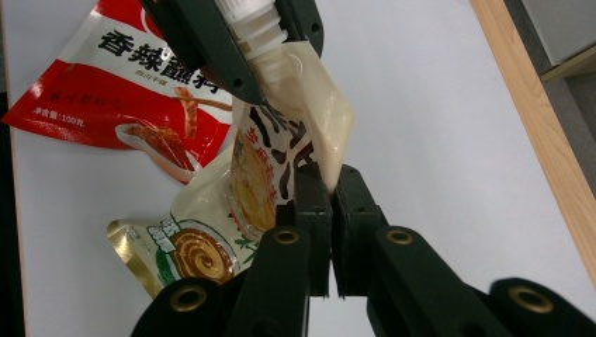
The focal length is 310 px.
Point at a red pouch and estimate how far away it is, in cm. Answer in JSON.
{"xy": [117, 97], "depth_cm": 23.8}
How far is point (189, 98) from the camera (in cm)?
25.6
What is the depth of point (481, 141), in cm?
33.6
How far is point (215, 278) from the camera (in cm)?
22.2
